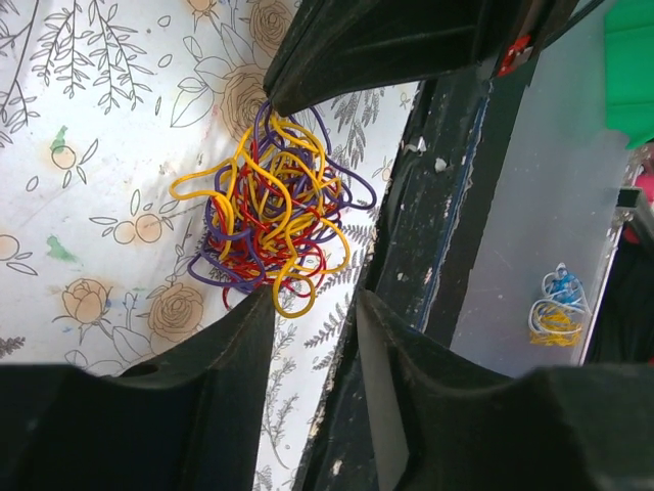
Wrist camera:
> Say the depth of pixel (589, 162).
50.7 centimeters
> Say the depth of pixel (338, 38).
13.4 centimeters
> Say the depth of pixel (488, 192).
35.7 centimeters
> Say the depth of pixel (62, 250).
15.5 centimeters
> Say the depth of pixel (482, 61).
15.1 centimeters
